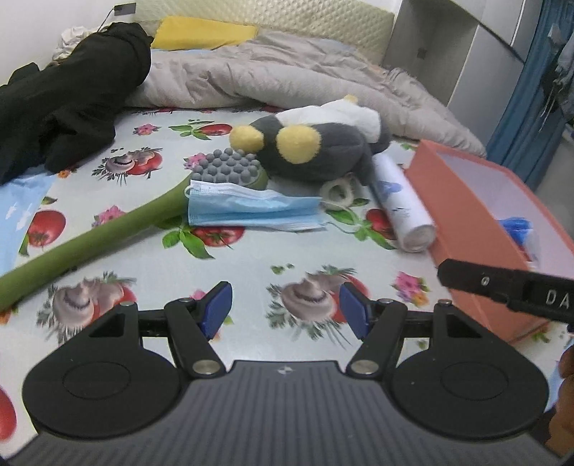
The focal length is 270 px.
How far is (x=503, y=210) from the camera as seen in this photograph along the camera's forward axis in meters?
0.486

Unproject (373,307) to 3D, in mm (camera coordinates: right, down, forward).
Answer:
(36, 34, 104)

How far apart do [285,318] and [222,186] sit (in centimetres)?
16.7

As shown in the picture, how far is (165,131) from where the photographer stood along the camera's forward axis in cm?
47.4

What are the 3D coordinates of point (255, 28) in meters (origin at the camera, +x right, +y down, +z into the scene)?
(-0.202, -1.302, 1.413)

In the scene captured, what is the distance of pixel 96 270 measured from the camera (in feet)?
0.784

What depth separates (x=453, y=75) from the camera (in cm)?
148.5

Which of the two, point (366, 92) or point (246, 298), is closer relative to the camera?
point (246, 298)

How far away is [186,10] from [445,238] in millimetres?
1918

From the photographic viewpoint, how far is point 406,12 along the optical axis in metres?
1.423

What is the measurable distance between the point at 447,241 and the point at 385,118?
443 mm

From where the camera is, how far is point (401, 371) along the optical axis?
0.055 meters

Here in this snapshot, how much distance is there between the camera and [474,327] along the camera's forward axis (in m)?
0.069

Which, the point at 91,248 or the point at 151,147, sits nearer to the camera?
the point at 91,248

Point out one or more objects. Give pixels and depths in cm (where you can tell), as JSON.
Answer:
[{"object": "black garment", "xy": [64, 96]}, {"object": "blue face mask", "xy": [250, 212], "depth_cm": 34.0}, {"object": "pink open box", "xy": [466, 222], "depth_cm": 30.3}, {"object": "white spray can", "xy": [401, 204], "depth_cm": 36.9}, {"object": "grey wardrobe", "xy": [466, 53], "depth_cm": 130.4}, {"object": "grey quilt", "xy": [287, 75], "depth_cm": 59.2}]

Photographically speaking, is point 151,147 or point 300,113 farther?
point 151,147

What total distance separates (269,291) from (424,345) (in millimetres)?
185

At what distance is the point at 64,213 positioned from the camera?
0.280 m
